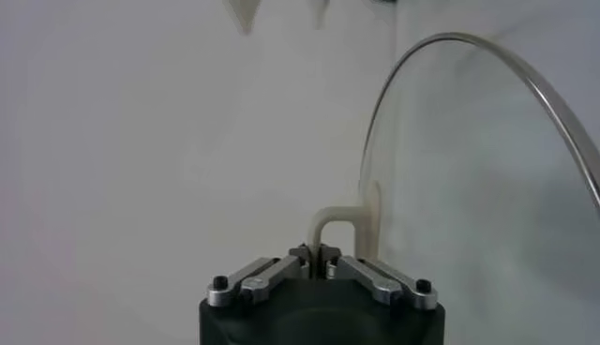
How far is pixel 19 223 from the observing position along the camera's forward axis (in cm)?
51.2

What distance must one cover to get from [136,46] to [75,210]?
11.35 inches

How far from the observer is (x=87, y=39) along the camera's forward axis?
19.56 inches

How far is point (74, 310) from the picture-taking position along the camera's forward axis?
51.5 centimetres

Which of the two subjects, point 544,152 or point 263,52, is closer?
point 544,152

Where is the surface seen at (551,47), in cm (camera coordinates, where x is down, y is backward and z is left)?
(-7.3, -17.6, -14.4)

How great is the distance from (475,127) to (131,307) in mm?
564

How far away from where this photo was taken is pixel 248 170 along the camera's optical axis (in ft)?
1.635

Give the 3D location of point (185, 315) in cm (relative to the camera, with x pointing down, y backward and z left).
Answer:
(23.6, -51.1, 19.4)

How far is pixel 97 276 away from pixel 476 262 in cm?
55.9

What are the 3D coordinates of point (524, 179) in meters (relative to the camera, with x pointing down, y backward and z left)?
(0.004, -0.199, -0.145)

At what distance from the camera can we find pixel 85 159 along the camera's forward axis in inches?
19.87

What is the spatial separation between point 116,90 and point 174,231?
248 mm

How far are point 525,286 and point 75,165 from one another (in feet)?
2.004

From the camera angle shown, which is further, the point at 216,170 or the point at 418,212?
the point at 216,170

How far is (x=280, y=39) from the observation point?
487 mm

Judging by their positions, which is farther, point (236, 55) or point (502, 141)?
point (236, 55)

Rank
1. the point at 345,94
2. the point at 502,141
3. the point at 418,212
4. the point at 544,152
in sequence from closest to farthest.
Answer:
the point at 544,152 → the point at 502,141 → the point at 418,212 → the point at 345,94

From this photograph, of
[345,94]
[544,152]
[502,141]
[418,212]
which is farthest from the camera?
[345,94]

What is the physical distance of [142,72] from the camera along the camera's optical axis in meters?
0.497

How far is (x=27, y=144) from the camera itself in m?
0.510

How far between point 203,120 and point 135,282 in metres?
0.293

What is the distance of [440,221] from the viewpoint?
0.322 m
